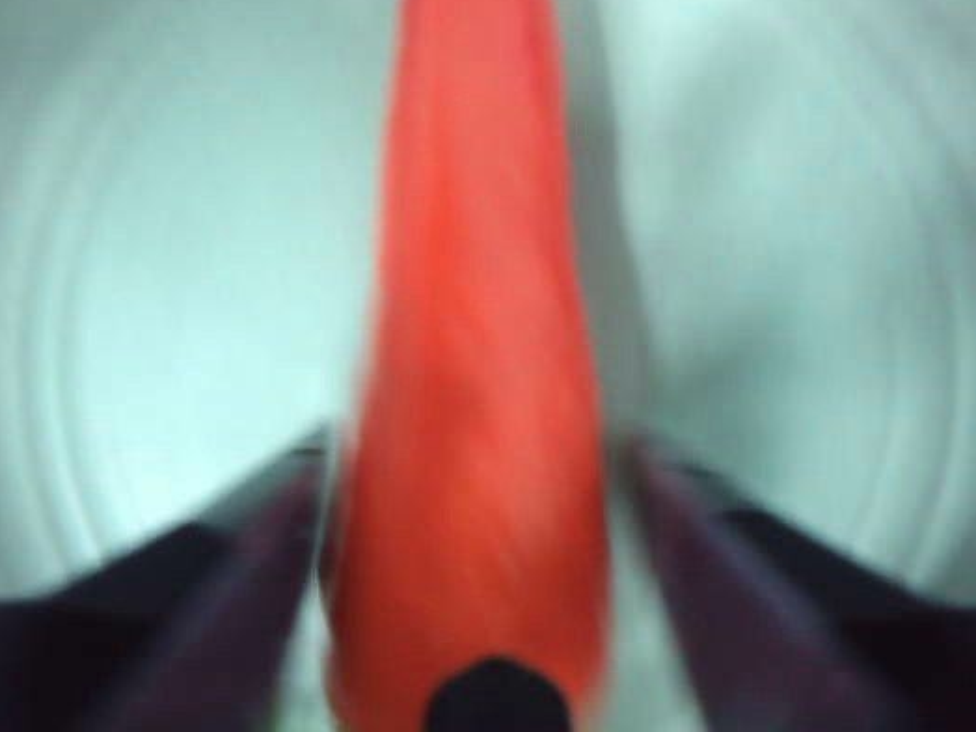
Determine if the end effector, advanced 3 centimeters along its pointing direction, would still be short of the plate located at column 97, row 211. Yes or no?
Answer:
Yes.
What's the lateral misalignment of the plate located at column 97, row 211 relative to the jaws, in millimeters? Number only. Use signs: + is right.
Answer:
-74
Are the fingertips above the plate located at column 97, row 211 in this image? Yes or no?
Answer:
No.
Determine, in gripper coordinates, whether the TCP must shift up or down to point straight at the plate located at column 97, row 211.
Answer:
up
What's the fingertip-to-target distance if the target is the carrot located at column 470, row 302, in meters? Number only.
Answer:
0.034
